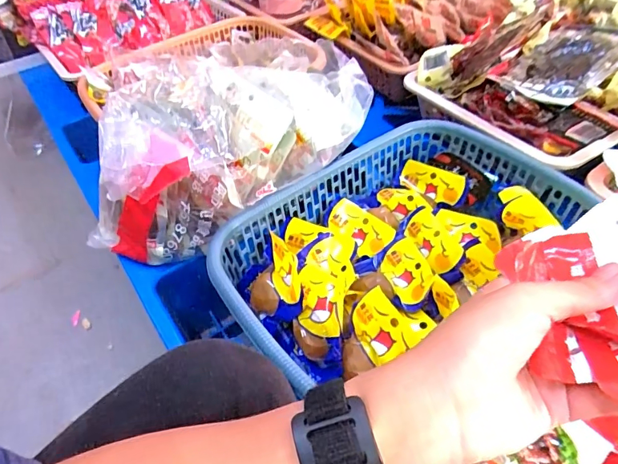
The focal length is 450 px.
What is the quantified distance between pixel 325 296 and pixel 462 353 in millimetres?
189

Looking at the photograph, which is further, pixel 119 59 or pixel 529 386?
pixel 119 59

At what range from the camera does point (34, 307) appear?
634 millimetres

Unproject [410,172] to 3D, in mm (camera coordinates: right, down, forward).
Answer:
(121, -71, 552)

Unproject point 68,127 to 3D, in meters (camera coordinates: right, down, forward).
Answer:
(-0.429, -0.187, 0.767)

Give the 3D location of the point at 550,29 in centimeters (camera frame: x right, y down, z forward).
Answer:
(31.3, -26.4, 61.4)

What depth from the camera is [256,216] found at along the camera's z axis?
453 mm

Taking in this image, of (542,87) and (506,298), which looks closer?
(506,298)

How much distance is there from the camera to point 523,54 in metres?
0.604

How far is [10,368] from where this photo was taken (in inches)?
24.04

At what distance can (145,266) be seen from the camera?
51.7 cm

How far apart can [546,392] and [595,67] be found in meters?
0.447

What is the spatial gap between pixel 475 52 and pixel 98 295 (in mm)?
640

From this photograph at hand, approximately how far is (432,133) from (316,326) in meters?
0.286

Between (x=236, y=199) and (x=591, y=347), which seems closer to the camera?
(x=591, y=347)

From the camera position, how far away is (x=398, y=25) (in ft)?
2.524

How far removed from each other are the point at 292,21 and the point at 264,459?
77.6 cm

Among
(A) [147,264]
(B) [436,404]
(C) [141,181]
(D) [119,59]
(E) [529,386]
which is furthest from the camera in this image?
(D) [119,59]

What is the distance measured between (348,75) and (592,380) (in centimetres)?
42.7

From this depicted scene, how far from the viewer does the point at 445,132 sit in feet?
1.771

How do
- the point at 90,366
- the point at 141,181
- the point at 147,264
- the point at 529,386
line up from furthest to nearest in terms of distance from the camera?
the point at 90,366 > the point at 147,264 > the point at 141,181 > the point at 529,386

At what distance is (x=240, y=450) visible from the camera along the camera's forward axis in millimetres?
218

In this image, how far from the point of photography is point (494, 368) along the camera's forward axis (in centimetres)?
20.7
